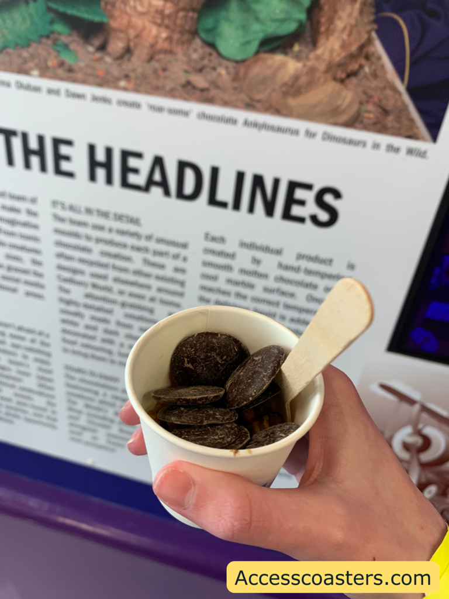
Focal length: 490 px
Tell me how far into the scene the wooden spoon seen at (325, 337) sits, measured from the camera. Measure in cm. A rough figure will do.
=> about 14 cm
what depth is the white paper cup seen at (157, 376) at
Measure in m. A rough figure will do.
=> about 0.18 m
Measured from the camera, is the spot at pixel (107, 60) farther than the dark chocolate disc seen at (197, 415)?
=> yes
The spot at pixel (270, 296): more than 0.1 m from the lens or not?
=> yes
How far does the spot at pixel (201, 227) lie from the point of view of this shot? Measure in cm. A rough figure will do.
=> about 25 cm
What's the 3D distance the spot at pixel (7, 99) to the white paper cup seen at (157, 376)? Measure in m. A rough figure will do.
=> about 0.16 m
